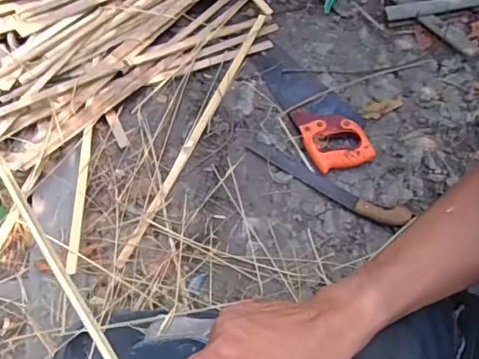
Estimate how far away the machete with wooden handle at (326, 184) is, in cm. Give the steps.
Endpoints: (247, 147), (408, 221)
True size ≈ 32.5 cm
Size in the image = √((408 - 247)² + (221 - 147)²) = 177 px
Focal length ≈ 490 px
Distance = focal length · true size / size in the image = 490 · 32.5 / 177 = 90.0 cm
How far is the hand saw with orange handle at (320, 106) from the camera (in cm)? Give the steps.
Endpoints: (276, 46), (350, 168)
True size ≈ 28.5 cm
Size in the image = √((350 - 276)² + (168 - 46)²) = 143 px
Distance = focal length · true size / size in the image = 490 · 28.5 / 143 = 97.7 cm
